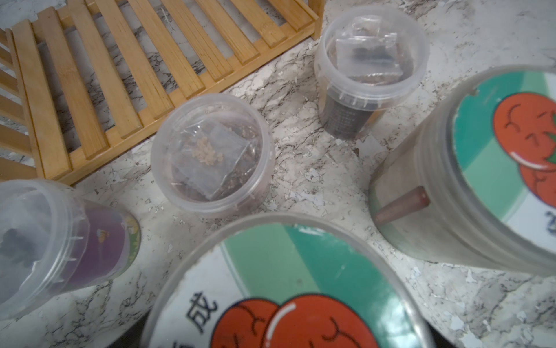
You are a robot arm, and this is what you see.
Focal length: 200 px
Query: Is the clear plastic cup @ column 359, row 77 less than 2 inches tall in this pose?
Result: nope
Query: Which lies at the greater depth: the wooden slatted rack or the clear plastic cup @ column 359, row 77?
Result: the wooden slatted rack
